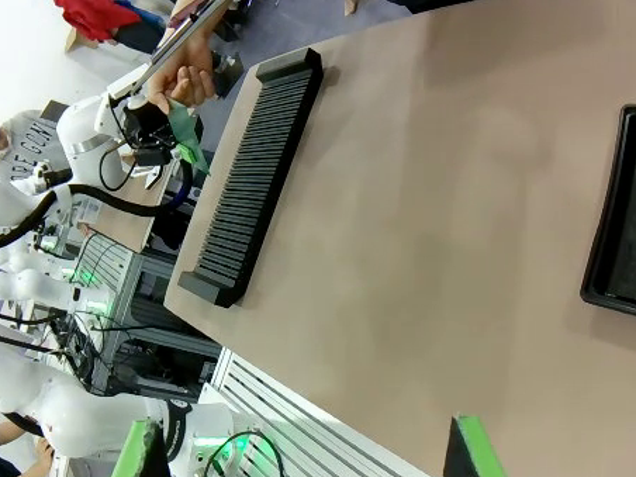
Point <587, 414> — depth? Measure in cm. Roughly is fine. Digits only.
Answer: 37
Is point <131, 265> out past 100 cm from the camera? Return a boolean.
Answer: True
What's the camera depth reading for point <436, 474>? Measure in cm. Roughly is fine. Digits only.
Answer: 46
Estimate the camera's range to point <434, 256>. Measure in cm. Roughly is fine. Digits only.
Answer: 57
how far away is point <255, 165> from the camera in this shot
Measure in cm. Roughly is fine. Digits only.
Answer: 92
